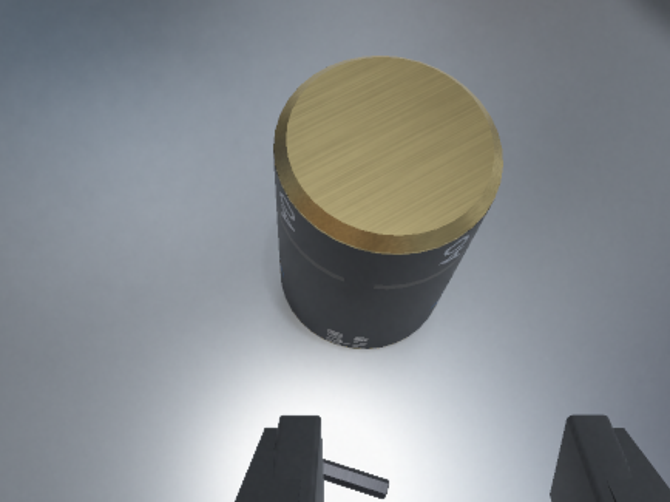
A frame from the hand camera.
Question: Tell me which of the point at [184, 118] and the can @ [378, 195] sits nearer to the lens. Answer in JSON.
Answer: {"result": "can @ [378, 195]"}

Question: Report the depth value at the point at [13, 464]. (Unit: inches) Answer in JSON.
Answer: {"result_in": 10.8}

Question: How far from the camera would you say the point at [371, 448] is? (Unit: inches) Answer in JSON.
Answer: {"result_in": 11.1}

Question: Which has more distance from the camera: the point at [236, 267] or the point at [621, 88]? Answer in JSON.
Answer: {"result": "point at [621, 88]"}

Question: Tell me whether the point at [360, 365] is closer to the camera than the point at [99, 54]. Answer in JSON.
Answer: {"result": true}

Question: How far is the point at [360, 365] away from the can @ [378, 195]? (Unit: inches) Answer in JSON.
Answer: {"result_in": 4.4}

